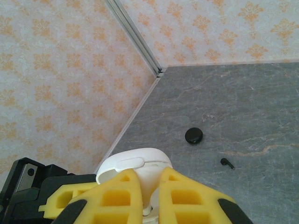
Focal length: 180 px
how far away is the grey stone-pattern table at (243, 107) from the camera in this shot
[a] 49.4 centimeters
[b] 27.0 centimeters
[a]
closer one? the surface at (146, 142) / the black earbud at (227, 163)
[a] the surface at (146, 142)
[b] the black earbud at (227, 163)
[b]
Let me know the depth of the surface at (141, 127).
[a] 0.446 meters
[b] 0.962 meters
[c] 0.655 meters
[c]
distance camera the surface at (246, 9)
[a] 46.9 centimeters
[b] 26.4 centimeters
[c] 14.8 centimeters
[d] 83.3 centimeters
[a]
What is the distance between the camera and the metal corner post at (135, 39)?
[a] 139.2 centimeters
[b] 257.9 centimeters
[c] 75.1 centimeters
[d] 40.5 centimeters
[c]
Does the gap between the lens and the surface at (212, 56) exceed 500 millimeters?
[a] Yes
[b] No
[a]
